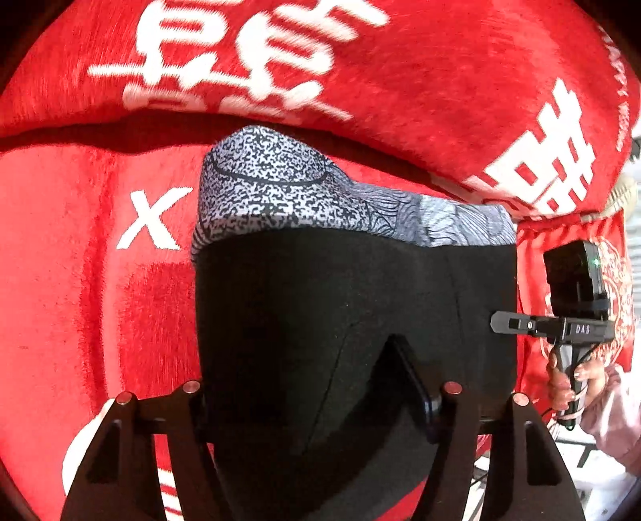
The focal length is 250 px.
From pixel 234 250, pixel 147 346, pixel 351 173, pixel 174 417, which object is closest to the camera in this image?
pixel 174 417

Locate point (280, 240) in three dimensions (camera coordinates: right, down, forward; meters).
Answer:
(-0.015, -0.012, 0.093)

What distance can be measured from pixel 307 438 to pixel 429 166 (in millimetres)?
257

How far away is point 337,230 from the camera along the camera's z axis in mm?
104

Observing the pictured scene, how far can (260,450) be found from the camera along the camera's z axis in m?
0.073

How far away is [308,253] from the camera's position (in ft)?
0.309

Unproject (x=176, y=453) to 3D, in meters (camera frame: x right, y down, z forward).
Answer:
(-0.040, 0.050, 0.046)

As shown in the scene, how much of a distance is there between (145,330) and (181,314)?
33 mm

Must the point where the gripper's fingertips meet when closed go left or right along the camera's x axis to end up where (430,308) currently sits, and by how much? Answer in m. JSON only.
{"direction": "right", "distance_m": 0.064}

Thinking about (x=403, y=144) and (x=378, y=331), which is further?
(x=403, y=144)

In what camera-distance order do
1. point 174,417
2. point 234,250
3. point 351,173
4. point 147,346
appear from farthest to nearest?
1. point 351,173
2. point 147,346
3. point 234,250
4. point 174,417

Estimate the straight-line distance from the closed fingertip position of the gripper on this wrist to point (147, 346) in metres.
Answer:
0.128

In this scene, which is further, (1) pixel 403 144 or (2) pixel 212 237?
(1) pixel 403 144

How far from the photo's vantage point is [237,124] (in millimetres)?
173

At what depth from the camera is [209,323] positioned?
88 millimetres

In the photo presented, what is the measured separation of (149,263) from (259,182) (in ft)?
0.392

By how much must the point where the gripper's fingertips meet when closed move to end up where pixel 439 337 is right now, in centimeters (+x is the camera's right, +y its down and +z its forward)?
(7.2, 0.4, 0.2)

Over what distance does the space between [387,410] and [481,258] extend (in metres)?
0.145

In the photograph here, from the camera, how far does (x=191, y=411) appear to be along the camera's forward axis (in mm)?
69

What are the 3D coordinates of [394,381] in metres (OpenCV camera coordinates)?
(0.034, 0.050, 0.102)

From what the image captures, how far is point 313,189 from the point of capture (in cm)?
10.5

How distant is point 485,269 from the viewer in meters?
0.172

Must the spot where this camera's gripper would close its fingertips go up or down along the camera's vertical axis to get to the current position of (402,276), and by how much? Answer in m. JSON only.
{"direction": "up", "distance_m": 0.033}

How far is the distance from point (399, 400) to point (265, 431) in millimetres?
63

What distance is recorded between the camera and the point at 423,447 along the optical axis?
103 millimetres

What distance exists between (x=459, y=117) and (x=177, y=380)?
0.311 m
